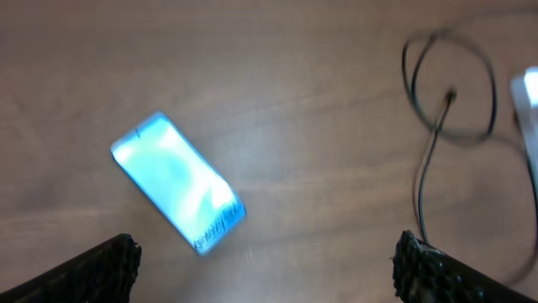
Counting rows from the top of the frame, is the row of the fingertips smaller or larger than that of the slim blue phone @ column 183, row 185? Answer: The row number is larger for the fingertips.
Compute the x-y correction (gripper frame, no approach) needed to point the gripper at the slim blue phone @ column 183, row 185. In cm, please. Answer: Shift 10.1 centimetres left and 10.4 centimetres down.
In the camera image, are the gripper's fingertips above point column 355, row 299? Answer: Yes.
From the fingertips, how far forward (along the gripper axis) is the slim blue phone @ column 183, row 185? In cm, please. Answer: About 19.9 centimetres.
